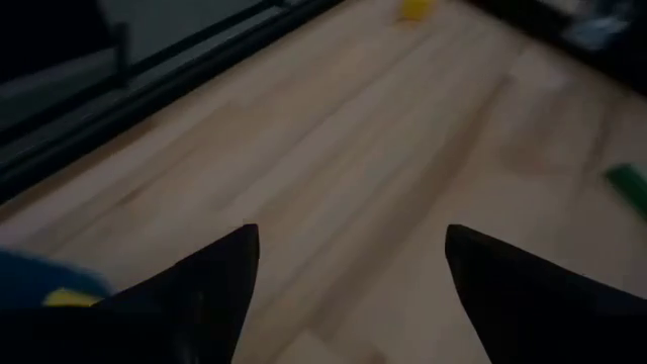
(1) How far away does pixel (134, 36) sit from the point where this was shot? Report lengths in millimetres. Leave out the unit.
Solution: 1597
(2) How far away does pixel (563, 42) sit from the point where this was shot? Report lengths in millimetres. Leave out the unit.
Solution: 483
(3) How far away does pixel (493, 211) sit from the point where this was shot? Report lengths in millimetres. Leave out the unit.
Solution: 329
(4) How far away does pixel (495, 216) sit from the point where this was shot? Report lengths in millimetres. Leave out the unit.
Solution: 326
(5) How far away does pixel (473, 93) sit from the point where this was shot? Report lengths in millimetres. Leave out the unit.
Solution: 417
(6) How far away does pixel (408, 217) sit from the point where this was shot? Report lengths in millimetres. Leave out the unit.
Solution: 313
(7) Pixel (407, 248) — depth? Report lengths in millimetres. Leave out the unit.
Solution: 297
